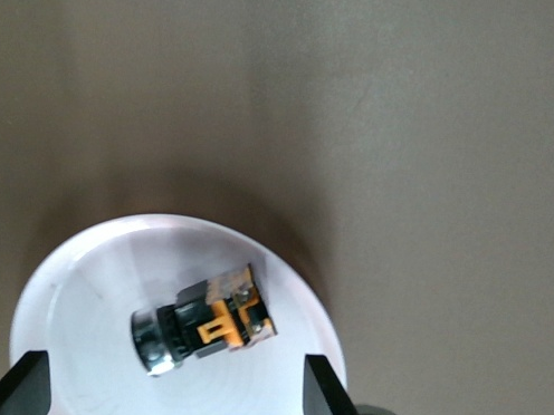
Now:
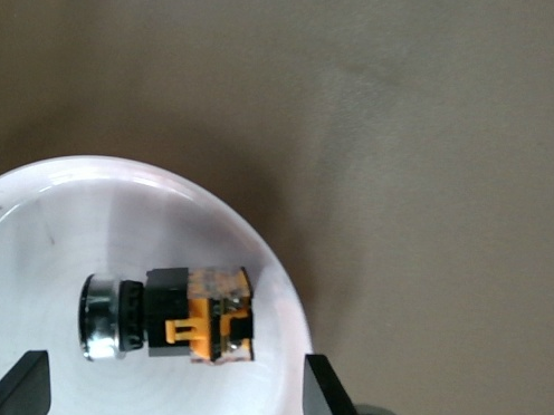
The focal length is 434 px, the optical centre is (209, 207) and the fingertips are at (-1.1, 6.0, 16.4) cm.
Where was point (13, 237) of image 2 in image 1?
[71, 303]
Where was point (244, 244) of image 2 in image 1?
[242, 246]
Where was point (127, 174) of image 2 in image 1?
[134, 226]
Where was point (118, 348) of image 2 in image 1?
[173, 360]
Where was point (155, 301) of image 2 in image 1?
[185, 315]
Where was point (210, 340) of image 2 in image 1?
[237, 330]
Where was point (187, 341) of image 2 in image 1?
[220, 337]
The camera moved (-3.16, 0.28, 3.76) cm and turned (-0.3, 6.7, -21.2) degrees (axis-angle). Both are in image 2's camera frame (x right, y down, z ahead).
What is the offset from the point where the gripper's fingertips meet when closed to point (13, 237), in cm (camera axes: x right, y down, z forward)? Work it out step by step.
In image 1: (71, 303)
Lens distortion: small
Corrected for the turn = (71, 303) rotated by (0.3, -6.7, 21.2) degrees = (-13, 237)
Disparity in x = -13 - 13 = -26 px
Pixels from centre = -13 - 209 = -222 px
Depth = (focal length * move right - pixels from centre * move ahead) / disparity = (434 * (-3.16) - (-222) * 3.76) / (-26) = (-1371.44 - (-834.72)) / (-26) = -536.72 / (-26) = 20.6 cm
Right of the camera = (x - centre x) * depth / focal length = (13 - 209) * 20.6 / 434 = -9.3 cm
Down from the camera = (y - centre y) * depth / focal length = (237 - 207) * 20.6 / 434 = 1.4 cm
From the fingertips = (right, down, depth) - fingertips = (-9.3, 1.4, 20.6) - (-1.1, 6.0, 16.4) = (-8.2, -4.6, 4.2) cm
Between the fingers? no
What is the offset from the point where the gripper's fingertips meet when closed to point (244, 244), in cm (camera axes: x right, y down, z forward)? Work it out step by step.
In image 1: (242, 246)
Lens distortion: small
Corrected for the turn = (242, 246) rotated by (0.3, -6.7, 21.2) degrees = (176, 244)
Disparity in x = 176 - 244 = -68 px
Pixels from centre = 176 - 209 = -33 px
Depth = (focal length * move right - pixels from centre * move ahead) / disparity = (434 * (-3.16) - (-33) * 3.76) / (-68) = (-1371.44 - (-124.08)) / (-68) = -1247.36 / (-68) = 18.3 cm
Right of the camera = (x - centre x) * depth / focal length = (244 - 209) * 18.3 / 434 = 1.5 cm
Down from the camera = (y - centre y) * depth / focal length = (244 - 207) * 18.3 / 434 = 1.6 cm
From the fingertips = (right, down, depth) - fingertips = (1.5, 1.6, 18.3) - (-1.1, 6.0, 16.4) = (2.6, -4.4, 1.9) cm
Between the fingers? no
